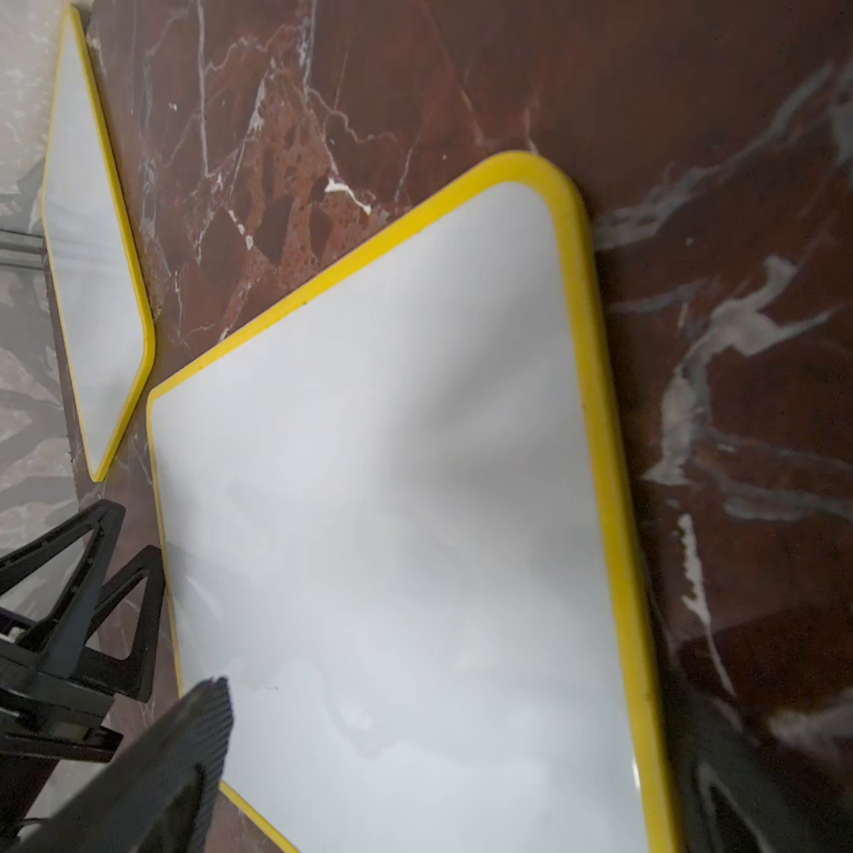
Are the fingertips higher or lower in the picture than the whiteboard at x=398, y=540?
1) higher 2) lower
2) lower
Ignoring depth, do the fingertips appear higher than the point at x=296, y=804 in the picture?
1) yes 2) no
1) yes
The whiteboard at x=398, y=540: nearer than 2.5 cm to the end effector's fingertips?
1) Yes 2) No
2) No
